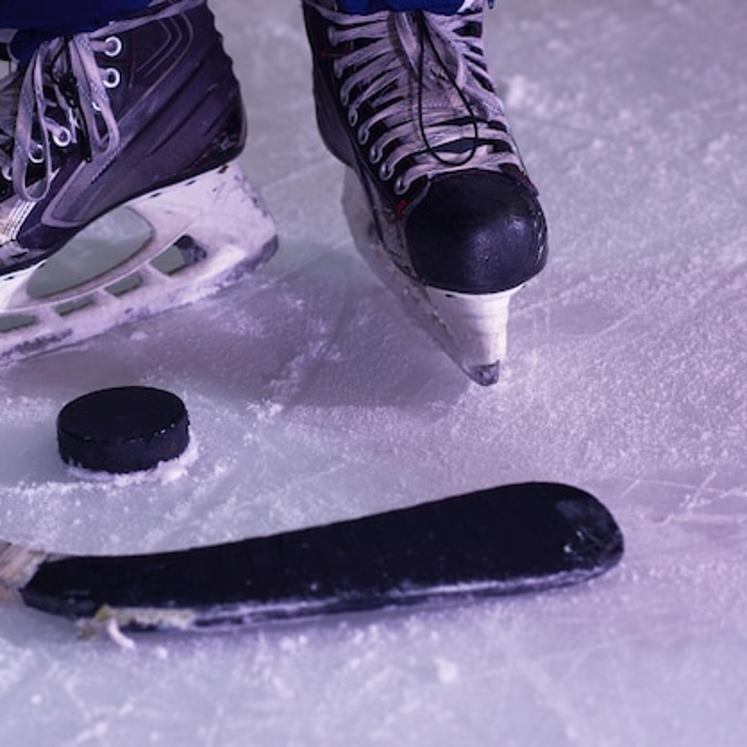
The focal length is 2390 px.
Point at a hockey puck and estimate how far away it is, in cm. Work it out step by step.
Position in the image: (122, 429)
Edges: (58, 436), (186, 422)
Size in the image = √((186 − 58)² + (436 − 422)²) = 129 px
Actual size ≈ 7.3 cm
Depth = focal length × actual size ÷ size in the image = 2390 × 7.3 ÷ 129 = 135.2 cm
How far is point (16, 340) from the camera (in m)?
1.49
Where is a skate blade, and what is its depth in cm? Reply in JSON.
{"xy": [100, 302], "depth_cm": 152.0}
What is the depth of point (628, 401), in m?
1.39
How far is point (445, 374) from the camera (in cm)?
143.7
